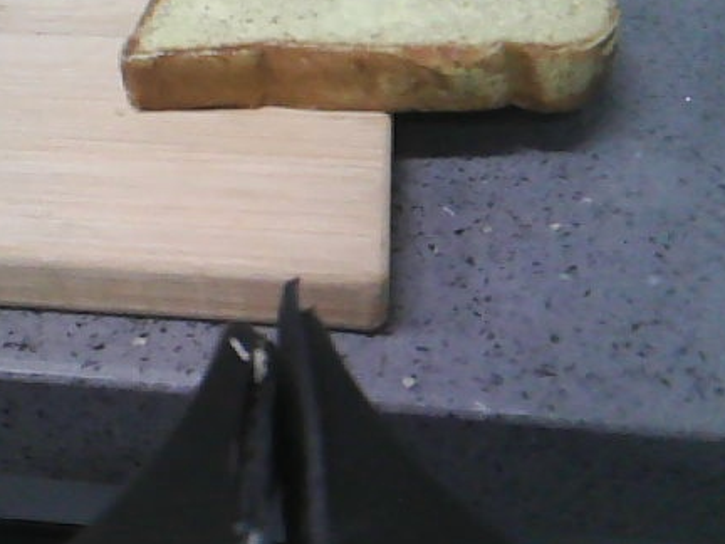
Query: What direction, left or right, puts the gripper in line with the bread at (373,9)?
Result: Easy: right.
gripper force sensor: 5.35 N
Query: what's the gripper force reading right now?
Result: 5.35 N
Query: tcp to the bread at (373,9) along the approach axis, how far
Roughly is fine.
Result: Roughly 150 millimeters.
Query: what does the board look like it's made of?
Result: Light-coloured wood
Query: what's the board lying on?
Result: The speckled grey countertop
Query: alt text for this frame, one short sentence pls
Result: A gripper points toward a slice of bread resting partly on a board on a speckled grey counter.
